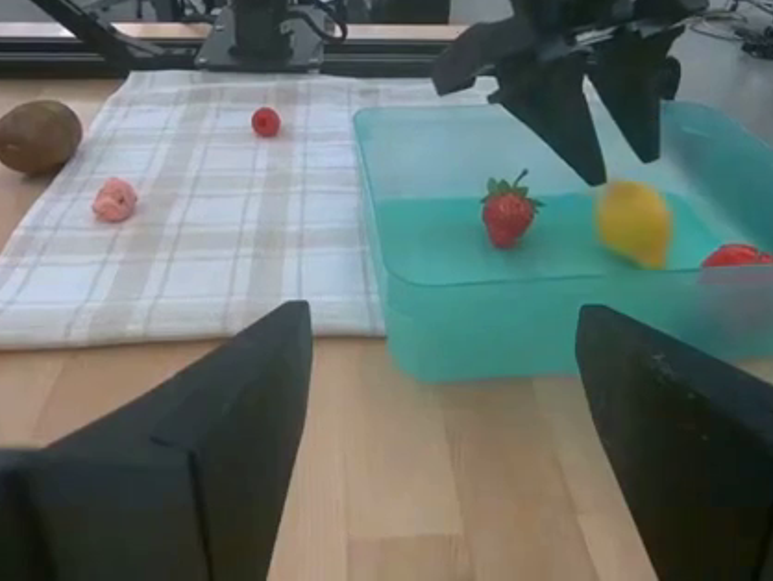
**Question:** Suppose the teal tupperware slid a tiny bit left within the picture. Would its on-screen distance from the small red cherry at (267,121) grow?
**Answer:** no

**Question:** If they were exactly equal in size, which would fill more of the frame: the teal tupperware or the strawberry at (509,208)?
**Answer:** the teal tupperware

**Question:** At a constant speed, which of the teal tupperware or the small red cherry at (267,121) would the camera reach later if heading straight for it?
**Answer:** the small red cherry

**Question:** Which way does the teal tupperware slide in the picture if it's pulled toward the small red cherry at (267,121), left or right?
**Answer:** left

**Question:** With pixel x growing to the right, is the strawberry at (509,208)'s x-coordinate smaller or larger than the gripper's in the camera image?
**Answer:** larger

